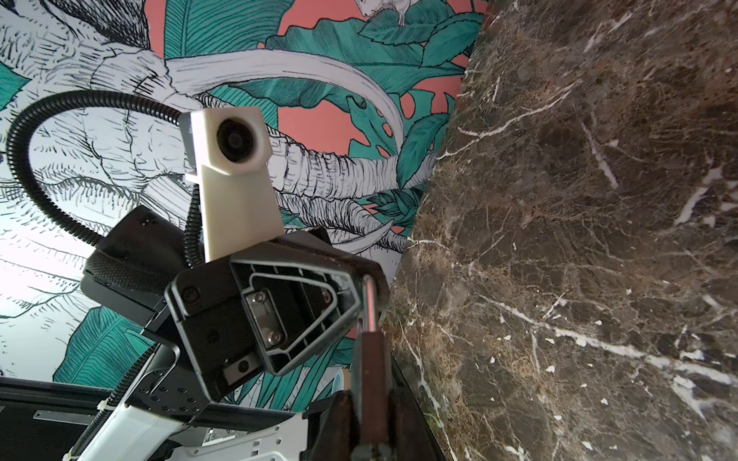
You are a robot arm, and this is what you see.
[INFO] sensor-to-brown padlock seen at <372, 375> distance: 8.1cm
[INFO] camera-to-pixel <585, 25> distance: 33.0cm
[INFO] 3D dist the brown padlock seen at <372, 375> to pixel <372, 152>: 57.1cm
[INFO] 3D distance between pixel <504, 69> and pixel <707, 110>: 29.1cm
